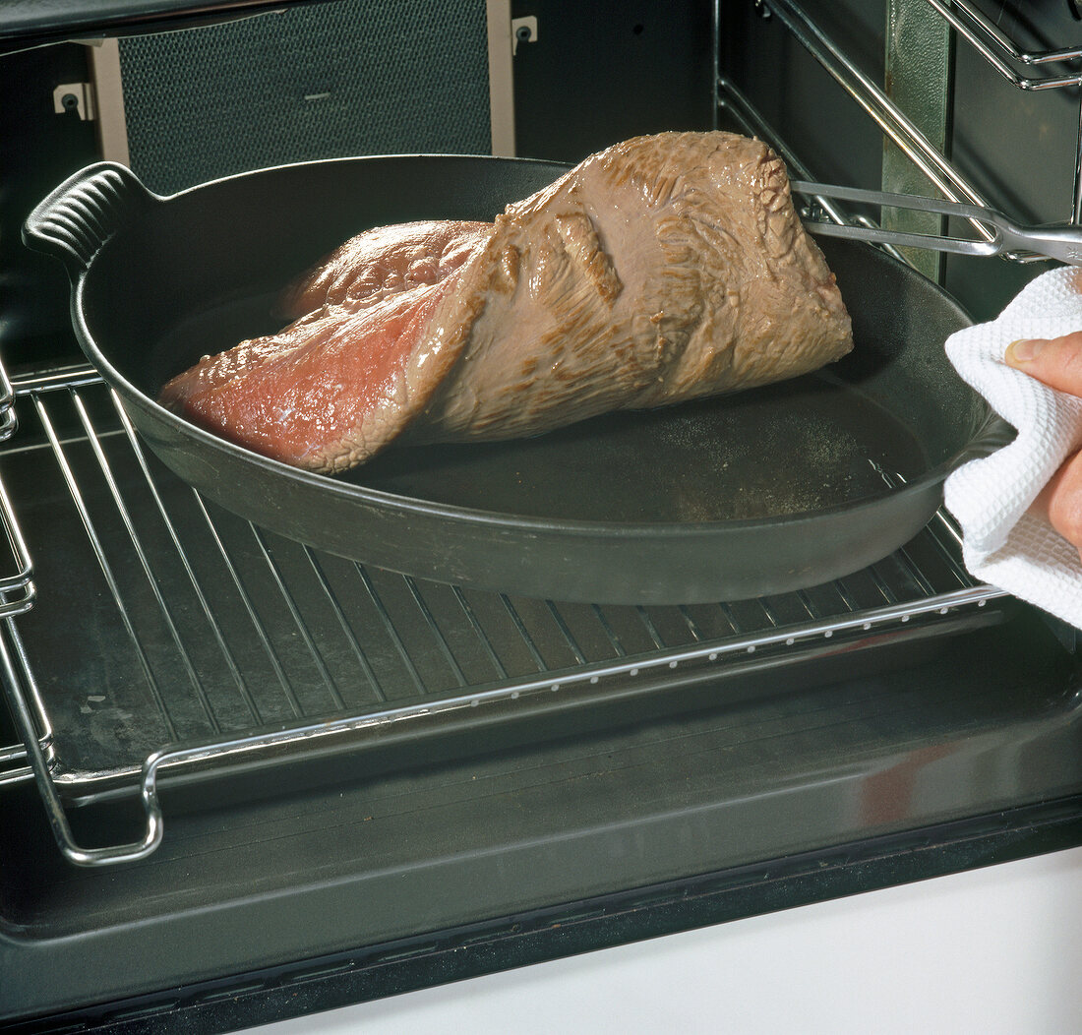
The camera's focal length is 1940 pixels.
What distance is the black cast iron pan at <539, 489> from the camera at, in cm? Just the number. 75
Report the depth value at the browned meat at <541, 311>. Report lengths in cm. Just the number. 72
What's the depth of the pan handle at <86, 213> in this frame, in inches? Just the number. 31
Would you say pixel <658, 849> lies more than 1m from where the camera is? No.
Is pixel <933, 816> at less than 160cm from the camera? Yes.
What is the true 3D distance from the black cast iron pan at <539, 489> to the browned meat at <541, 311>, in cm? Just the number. 7
